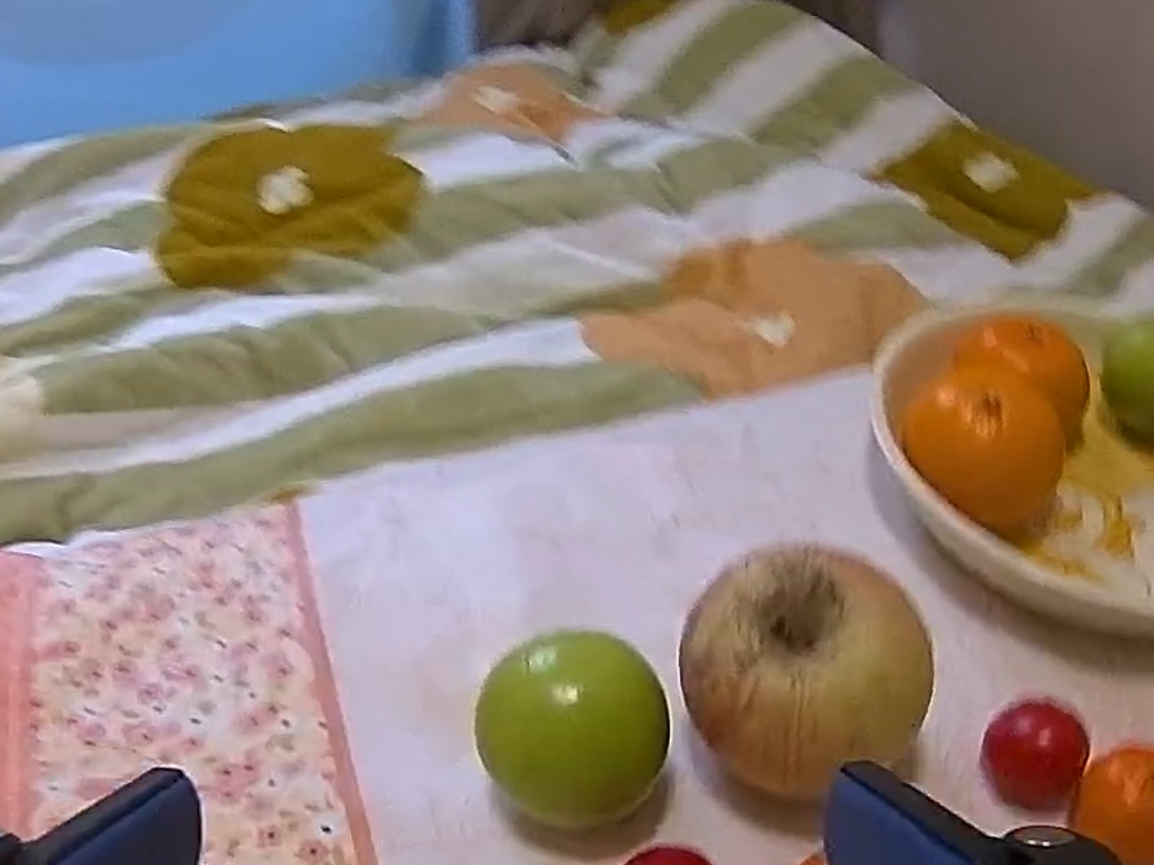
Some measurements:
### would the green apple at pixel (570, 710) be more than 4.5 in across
No

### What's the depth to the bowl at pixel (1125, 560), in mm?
Approx. 365 mm

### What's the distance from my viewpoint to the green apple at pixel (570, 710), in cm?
Approx. 28.9 cm

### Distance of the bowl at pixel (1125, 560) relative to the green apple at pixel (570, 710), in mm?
Approx. 232 mm

